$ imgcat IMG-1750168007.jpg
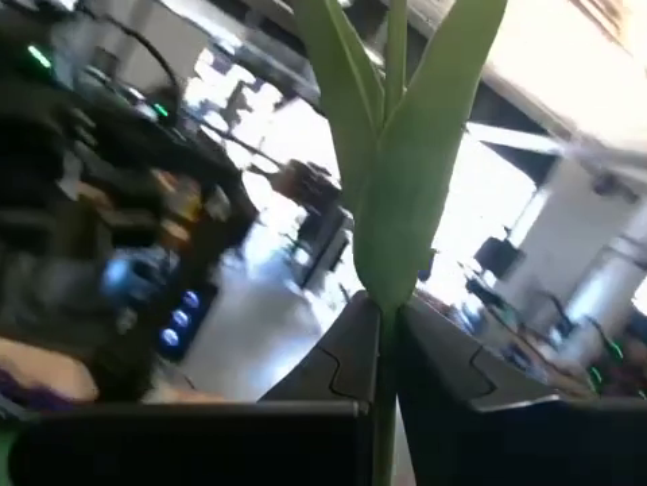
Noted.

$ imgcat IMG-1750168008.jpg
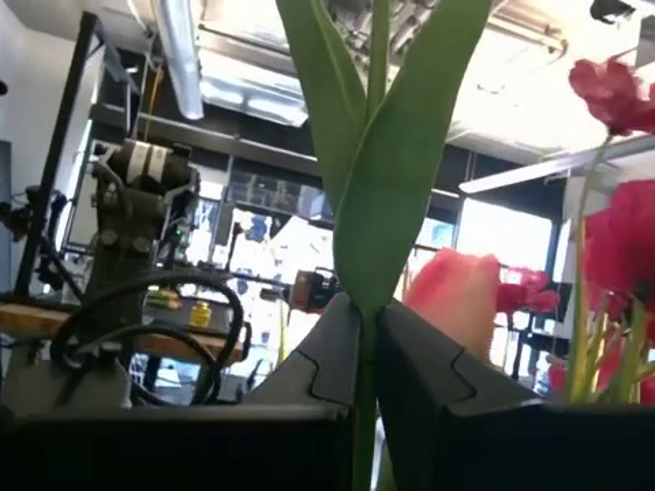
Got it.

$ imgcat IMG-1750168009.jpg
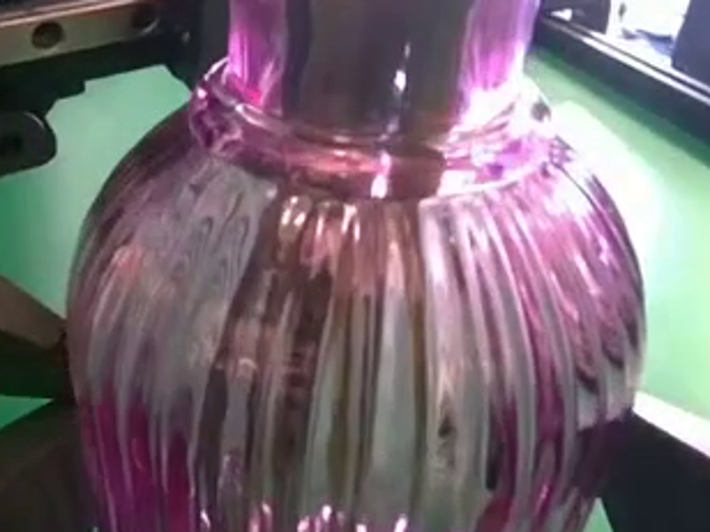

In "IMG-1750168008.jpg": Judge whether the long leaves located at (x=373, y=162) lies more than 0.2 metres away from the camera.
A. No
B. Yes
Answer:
A. No
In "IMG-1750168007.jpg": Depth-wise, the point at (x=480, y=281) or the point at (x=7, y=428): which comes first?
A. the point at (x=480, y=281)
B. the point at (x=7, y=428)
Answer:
B. the point at (x=7, y=428)
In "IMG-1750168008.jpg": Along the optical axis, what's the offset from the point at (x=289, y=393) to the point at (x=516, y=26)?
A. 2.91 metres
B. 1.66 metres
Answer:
A. 2.91 metres
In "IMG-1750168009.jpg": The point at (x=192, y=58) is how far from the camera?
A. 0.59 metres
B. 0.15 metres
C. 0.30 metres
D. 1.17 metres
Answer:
B. 0.15 metres
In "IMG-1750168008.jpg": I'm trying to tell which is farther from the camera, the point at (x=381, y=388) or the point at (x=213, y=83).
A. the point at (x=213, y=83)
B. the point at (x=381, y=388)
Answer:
A. the point at (x=213, y=83)
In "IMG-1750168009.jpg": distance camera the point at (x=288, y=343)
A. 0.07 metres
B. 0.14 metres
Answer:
A. 0.07 metres
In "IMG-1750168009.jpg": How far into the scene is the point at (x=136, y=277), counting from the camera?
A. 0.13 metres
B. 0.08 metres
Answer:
B. 0.08 metres
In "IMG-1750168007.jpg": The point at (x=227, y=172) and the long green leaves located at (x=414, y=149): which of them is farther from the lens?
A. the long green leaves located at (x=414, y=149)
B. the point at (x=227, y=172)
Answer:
B. the point at (x=227, y=172)
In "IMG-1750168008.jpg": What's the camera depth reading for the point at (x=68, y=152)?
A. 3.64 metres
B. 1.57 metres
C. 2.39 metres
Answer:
B. 1.57 metres
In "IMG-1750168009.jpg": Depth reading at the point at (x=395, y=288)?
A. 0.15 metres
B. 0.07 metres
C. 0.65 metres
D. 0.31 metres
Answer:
B. 0.07 metres
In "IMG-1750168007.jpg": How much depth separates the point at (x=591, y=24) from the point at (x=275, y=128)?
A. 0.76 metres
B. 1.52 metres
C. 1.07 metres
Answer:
B. 1.52 metres
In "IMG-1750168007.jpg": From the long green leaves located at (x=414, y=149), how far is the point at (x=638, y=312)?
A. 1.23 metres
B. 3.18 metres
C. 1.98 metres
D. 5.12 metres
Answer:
D. 5.12 metres
